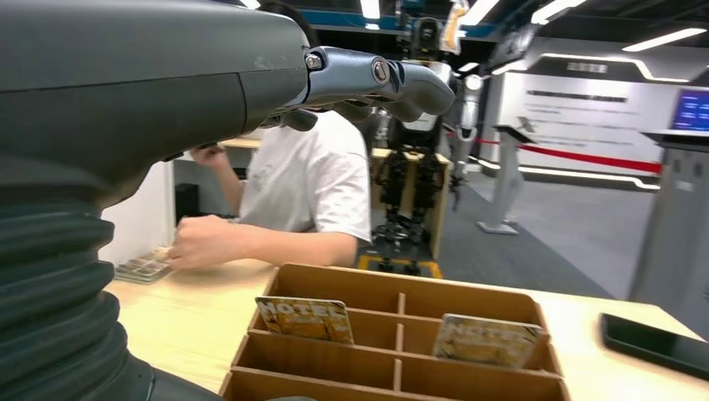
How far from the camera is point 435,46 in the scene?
68.09 inches
